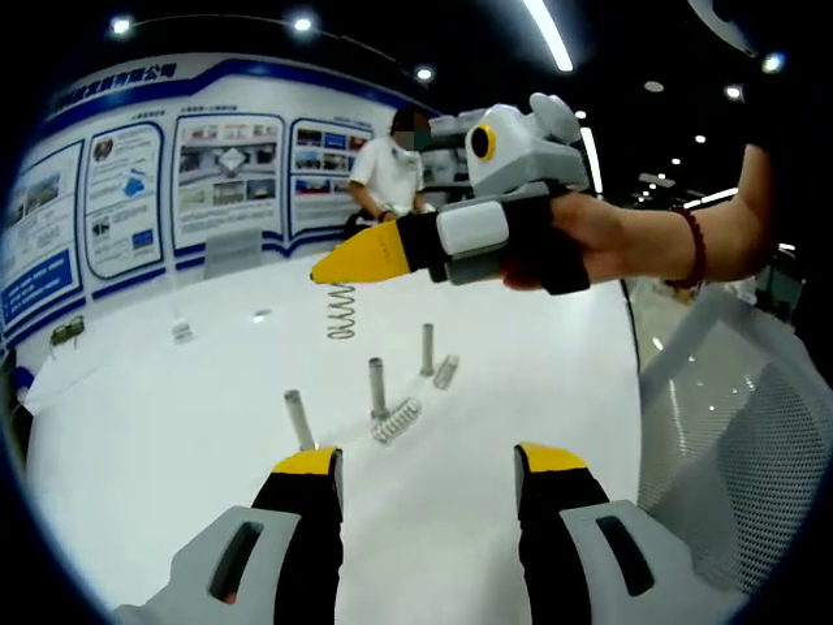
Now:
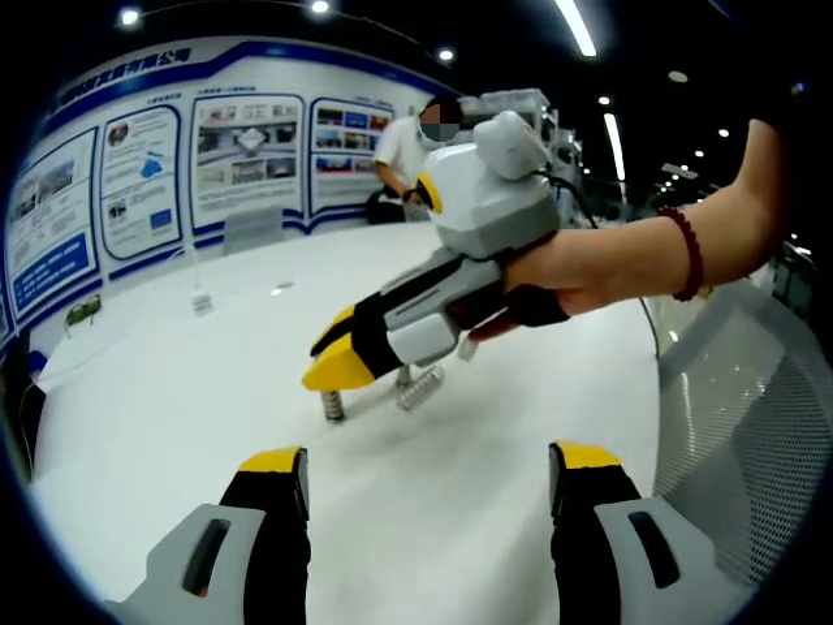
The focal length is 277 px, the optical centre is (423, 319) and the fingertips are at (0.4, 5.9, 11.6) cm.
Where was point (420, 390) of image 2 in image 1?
[396, 423]
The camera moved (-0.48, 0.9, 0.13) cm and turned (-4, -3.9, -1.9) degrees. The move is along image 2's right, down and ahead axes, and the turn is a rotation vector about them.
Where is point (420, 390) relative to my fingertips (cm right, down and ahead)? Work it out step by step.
In image 1: (396, 423)
Lens distortion: small
Without the rotation = (396, 423) rotated by (4, 3.9, 1.9) degrees = (412, 400)
Disparity in y = 400 - 390 = 10 px
Pixels from centre = 400 - 319 = 81 px
Depth = (focal length · move down - pixels from centre · move ahead) / disparity = (277 · 0.9 - 81 · 0.13) / 10 = (249.3 - 10.53) / 10 = 238.77 / 10 = 23.9 cm
Right of the camera ≈ -0.3 cm
Down from the camera ≈ 6.3 cm
Offset = (right, down, depth) - fingertips = (-0.3, 6.3, 23.9) - (0.4, 5.9, 11.6) = (-0.7, 0.4, 12.3) cm
Between the fingers? no
